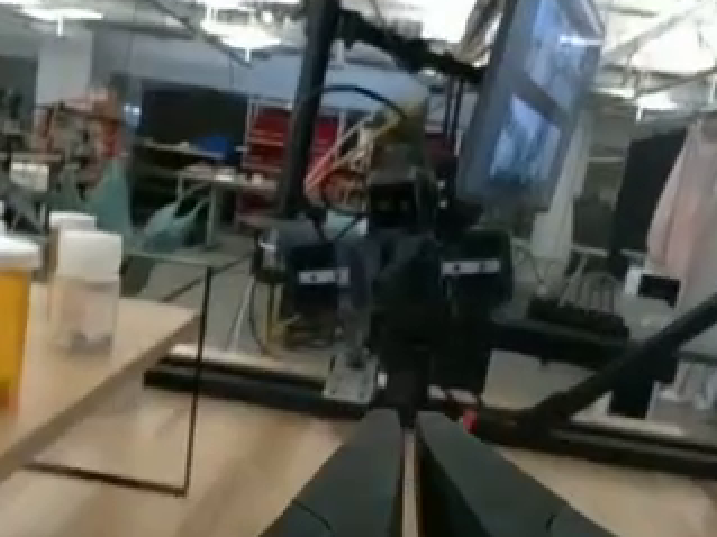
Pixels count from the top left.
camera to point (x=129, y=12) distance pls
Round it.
I'd estimate 4.4 m.

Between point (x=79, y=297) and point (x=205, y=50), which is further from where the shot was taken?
It would be point (x=205, y=50).

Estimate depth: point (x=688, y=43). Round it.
Its depth is about 4.2 m.

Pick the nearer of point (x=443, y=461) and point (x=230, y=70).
Point (x=443, y=461) is the nearer one.

